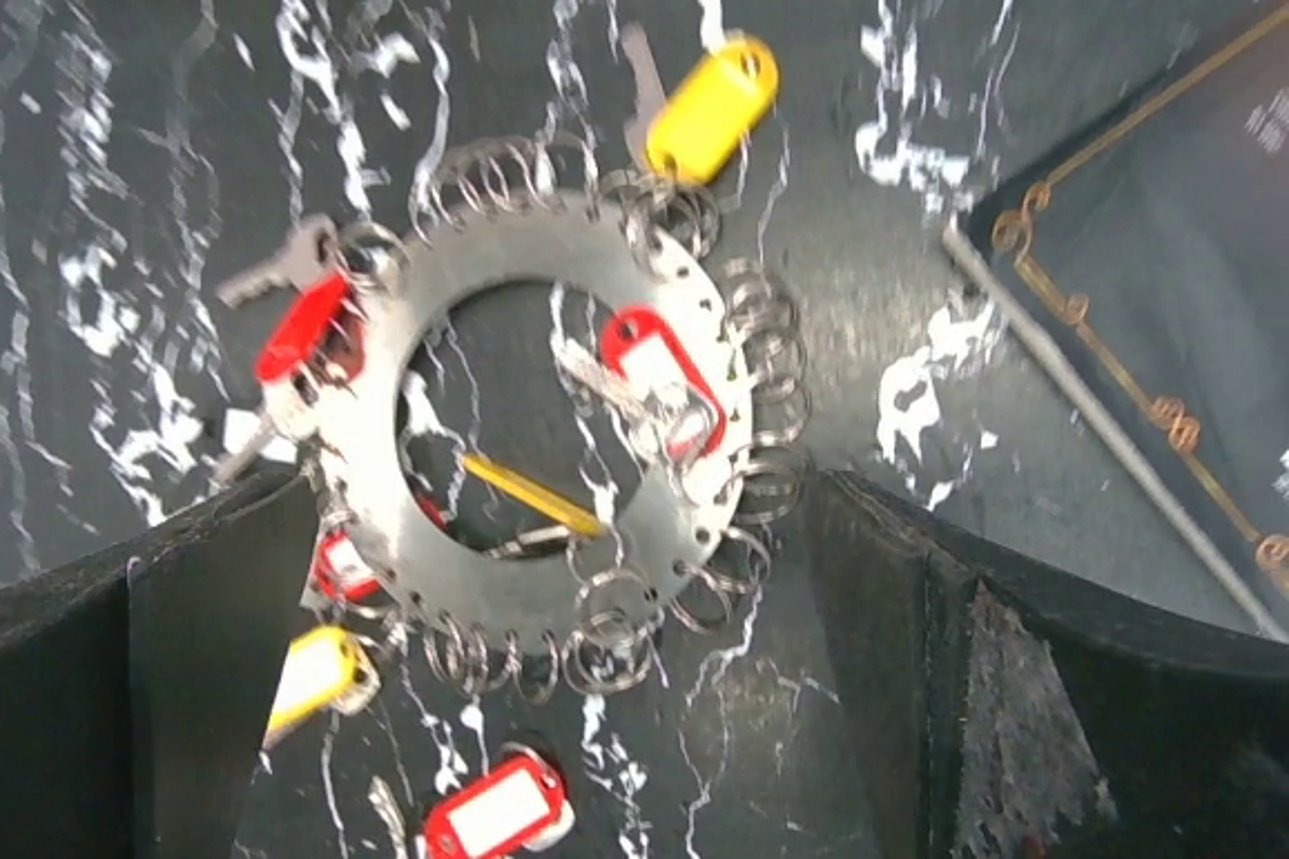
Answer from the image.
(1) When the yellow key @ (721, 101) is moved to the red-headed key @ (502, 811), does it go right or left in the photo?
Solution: left
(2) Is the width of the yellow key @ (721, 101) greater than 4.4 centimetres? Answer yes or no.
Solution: no
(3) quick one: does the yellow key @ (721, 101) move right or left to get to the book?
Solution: right
